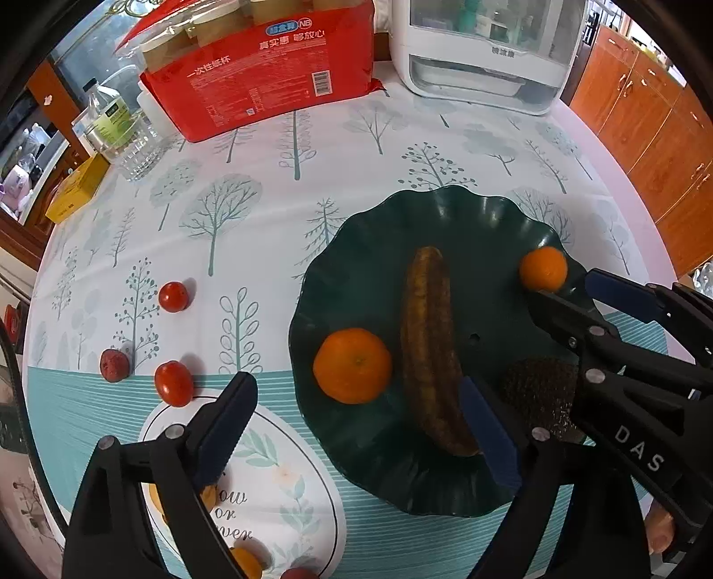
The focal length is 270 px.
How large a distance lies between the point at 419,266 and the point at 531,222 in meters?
0.118

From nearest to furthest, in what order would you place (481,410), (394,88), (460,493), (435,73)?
1. (481,410)
2. (460,493)
3. (435,73)
4. (394,88)

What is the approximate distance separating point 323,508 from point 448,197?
254 millimetres

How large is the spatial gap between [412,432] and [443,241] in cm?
14.1

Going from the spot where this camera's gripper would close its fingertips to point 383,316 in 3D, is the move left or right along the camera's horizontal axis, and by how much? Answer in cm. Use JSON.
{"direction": "right", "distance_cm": 2.0}

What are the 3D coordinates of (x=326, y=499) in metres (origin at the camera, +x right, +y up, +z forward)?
(-0.020, -0.139, 0.156)

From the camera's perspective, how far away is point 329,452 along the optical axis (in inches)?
5.70

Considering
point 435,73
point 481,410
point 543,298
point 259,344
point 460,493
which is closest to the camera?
point 481,410

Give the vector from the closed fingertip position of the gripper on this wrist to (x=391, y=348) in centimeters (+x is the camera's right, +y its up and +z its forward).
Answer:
(2.5, 0.4, 4.9)

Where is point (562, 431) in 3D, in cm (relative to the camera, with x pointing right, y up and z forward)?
(12.0, -7.5, 11.1)

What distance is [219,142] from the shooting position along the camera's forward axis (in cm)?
29.2

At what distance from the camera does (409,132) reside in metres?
0.266

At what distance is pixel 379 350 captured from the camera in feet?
0.505

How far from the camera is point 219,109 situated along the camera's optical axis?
0.835 ft

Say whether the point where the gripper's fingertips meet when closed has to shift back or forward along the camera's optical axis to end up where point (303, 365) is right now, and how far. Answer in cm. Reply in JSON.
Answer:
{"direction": "forward", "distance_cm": 3.5}

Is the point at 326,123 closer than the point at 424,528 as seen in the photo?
No

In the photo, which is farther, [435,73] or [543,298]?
[435,73]

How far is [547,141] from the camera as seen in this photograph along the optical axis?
0.854 feet

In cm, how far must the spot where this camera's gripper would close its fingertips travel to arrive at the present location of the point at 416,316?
5.1

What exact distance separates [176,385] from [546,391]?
246 millimetres

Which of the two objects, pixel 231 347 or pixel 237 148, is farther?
pixel 237 148

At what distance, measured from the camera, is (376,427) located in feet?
0.526

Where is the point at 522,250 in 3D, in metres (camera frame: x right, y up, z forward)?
(0.137, 0.042, 0.192)

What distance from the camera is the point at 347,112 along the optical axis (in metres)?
0.287

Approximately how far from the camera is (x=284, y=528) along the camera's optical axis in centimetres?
14.7

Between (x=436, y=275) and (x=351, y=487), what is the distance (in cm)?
15.5

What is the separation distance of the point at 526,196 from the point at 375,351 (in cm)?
22.7
